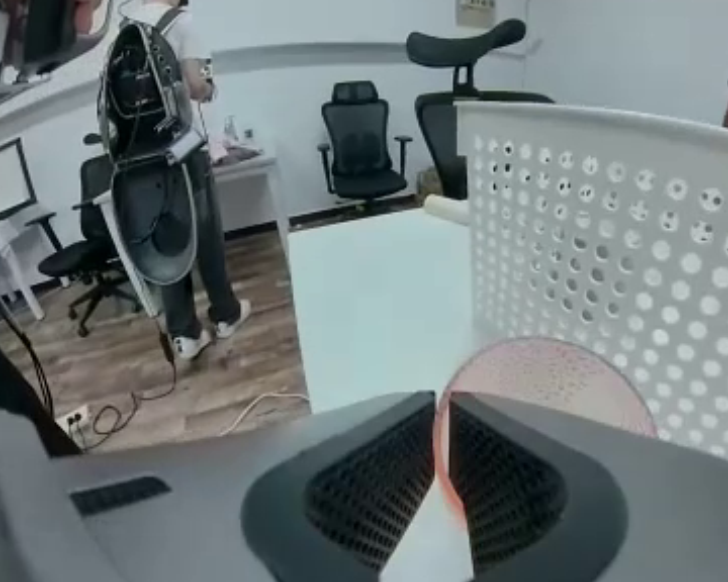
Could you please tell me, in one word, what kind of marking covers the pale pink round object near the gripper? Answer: Speckles
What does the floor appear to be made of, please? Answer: Wood or wood-look planks
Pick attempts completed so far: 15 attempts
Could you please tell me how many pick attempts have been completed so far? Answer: So far, 15 pick attempts have been completed.
If I'm looking through this camera, how far away is the point at (607, 23) (metres)? Number only. Answer: 1.38
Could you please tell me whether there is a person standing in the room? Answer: Yes, a person is standing on the left side of the room.
